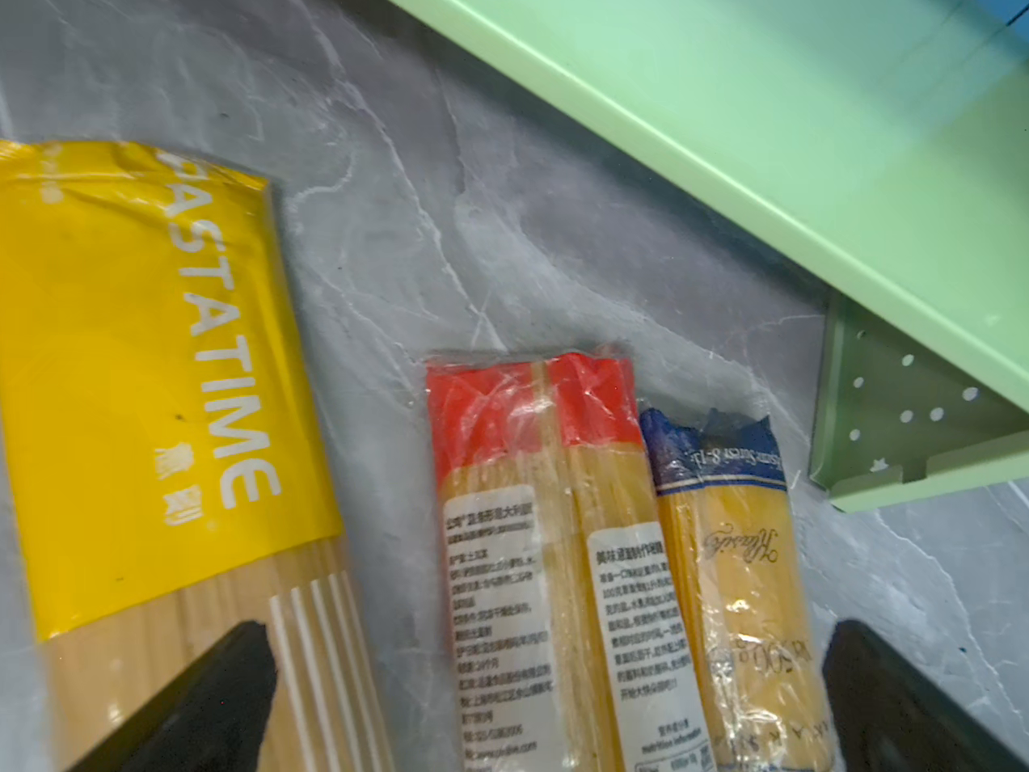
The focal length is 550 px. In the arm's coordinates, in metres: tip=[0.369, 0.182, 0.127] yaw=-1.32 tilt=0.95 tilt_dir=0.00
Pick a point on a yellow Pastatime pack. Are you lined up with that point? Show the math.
Yellow Pastatime pack: pixel (163, 445)
Where the gripper would land if it went straight down: (450, 632)
Error right in the picture ≈ -0.090 m
Error up in the picture ≈ 0.047 m
Picture right, in the arm's axes = (cos(yaw), sin(yaw)) = (cos(-1.32), sin(-1.32)) = (0.248, -0.969)
Picture up, in the arm's axes = (-sin(yaw), cos(yaw)) = (0.969, 0.248)
Move = error right * picture right + error up * picture up = -0.090 * (0.248, -0.969) + 0.047 * (0.969, 0.248) = (0.023, 0.099) m
Goal = tip + move = (0.369, 0.182) + (0.023, 0.099) = (0.392, 0.281) m
Length of the move = sqrt(0.023^2 + 0.099^2) = 0.102 m
Lined up (within 0.02 m)? 0.102 >= 0.02, so no
